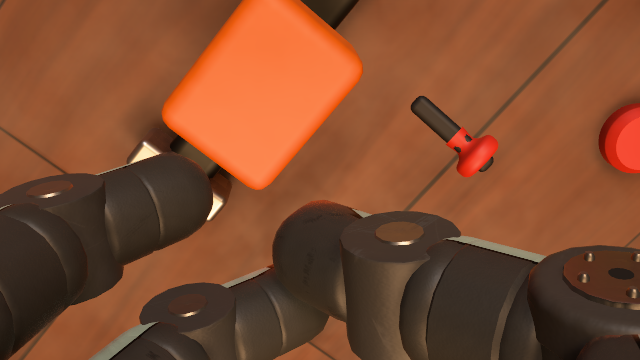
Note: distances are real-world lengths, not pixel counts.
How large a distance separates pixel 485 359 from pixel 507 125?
29.3cm

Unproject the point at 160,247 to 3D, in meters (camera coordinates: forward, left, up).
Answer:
(0.138, 0.036, -0.015)

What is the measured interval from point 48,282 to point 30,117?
29.0 centimetres

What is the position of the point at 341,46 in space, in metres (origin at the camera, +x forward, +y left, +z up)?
(0.260, -0.009, 0.057)

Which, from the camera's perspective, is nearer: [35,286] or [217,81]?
[35,286]

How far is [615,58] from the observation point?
0.360 metres

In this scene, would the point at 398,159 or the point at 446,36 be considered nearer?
the point at 446,36

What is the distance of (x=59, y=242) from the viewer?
111 mm

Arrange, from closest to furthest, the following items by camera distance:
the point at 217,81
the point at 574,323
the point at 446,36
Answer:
the point at 574,323
the point at 217,81
the point at 446,36

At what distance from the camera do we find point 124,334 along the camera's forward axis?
128mm

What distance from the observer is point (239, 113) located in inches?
10.42

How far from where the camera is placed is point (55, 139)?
36.8cm

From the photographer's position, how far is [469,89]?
364 millimetres

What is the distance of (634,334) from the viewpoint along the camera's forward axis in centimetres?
8.2

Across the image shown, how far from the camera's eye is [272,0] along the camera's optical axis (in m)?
0.250

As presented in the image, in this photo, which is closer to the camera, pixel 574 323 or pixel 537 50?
pixel 574 323

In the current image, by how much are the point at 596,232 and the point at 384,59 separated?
182 millimetres

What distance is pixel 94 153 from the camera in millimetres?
372

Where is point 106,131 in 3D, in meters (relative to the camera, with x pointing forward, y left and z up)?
(0.367, 0.128, 0.029)

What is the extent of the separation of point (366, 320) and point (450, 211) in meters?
0.282

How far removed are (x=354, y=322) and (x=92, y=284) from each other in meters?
0.053

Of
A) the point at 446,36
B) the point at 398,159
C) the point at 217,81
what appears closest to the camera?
the point at 217,81
